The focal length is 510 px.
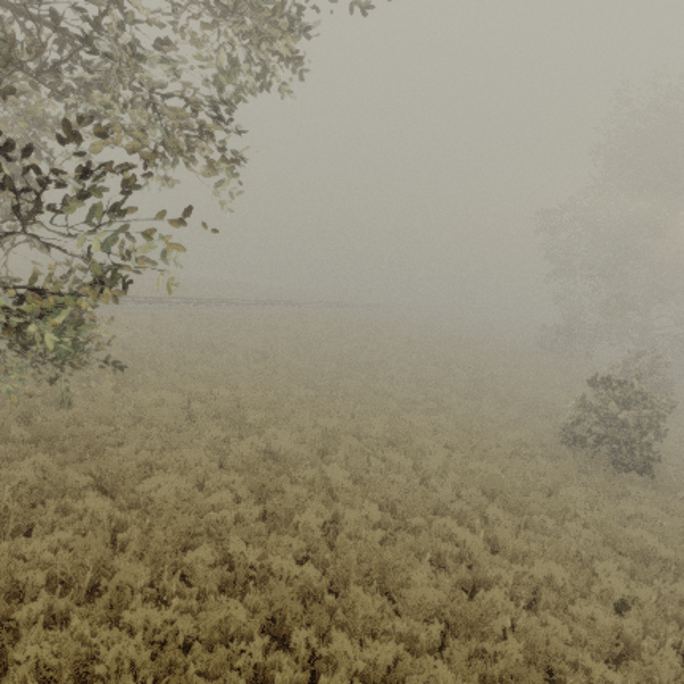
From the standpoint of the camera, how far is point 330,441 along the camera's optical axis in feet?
43.2

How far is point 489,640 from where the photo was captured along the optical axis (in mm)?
7336

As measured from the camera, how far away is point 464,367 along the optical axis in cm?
2834

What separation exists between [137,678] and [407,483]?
7937 millimetres

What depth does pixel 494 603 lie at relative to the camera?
27.5 feet

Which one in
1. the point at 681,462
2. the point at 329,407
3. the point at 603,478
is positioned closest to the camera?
the point at 603,478

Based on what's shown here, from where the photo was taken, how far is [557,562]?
971 centimetres

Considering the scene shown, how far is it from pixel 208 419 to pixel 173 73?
888 cm

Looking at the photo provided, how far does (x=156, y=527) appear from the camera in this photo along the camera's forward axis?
24.9 feet

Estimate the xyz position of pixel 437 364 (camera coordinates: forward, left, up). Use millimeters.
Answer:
(26363, -4706, -1127)

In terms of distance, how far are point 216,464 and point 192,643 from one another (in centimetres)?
474

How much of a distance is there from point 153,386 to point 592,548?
11.7 m

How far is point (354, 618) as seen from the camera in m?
7.05

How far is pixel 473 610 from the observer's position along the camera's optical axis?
293 inches

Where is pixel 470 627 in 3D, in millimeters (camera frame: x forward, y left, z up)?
(7501, -1799, -4092)

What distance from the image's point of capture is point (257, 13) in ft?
21.4

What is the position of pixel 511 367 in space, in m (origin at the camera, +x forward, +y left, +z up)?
(33.31, -10.60, -1.61)

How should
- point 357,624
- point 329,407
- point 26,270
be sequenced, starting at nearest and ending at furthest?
1. point 357,624
2. point 329,407
3. point 26,270

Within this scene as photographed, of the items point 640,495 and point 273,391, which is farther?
point 273,391

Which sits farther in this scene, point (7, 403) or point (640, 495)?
point (640, 495)

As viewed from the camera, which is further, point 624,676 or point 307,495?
point 307,495

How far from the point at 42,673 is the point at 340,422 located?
998 centimetres
